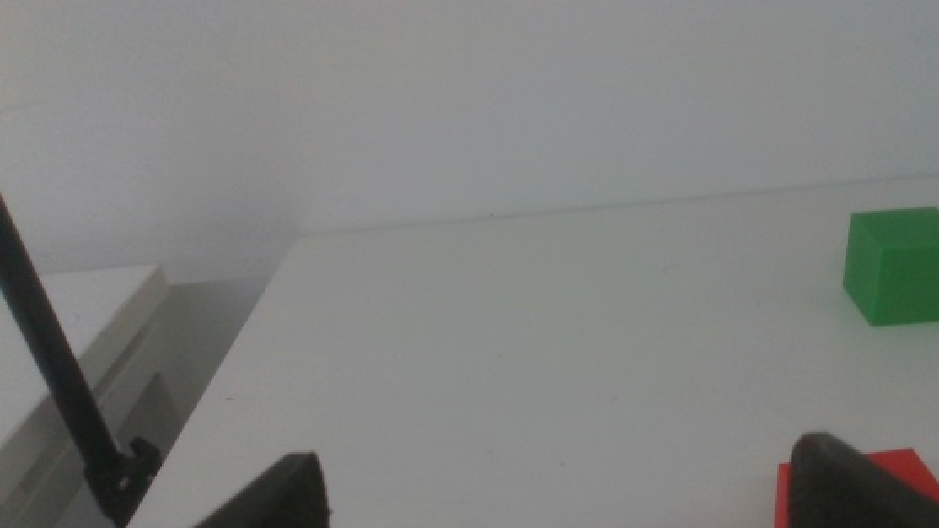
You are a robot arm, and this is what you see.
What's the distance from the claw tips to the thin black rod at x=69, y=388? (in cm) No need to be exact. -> 42 cm
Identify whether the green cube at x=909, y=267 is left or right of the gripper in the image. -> right
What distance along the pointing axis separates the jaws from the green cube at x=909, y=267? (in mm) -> 310 mm
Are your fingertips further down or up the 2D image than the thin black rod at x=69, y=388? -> down
